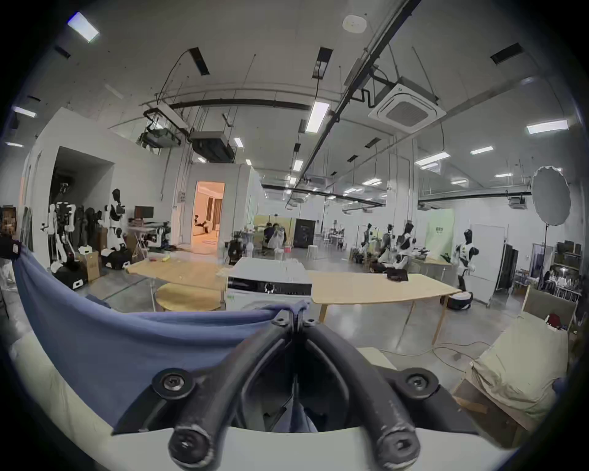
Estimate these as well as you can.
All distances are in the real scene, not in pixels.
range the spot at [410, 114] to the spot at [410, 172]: 430.9 cm
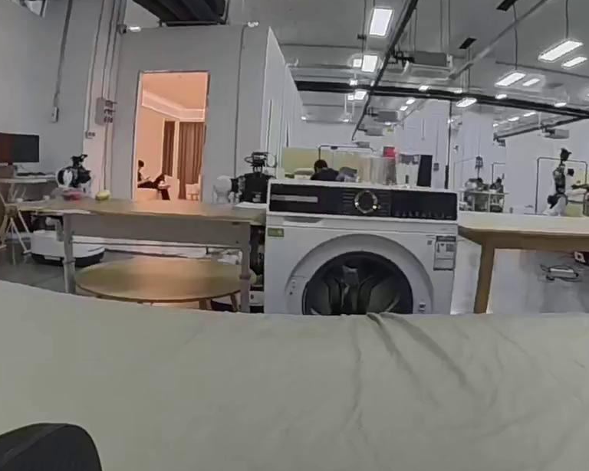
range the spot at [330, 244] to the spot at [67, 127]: 559.1 cm
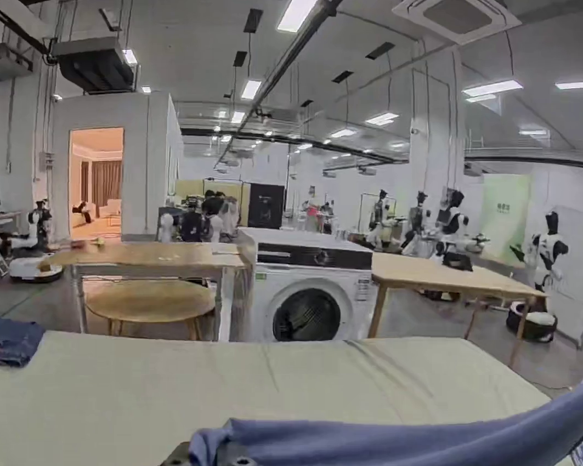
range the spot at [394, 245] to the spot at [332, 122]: 445.2 cm
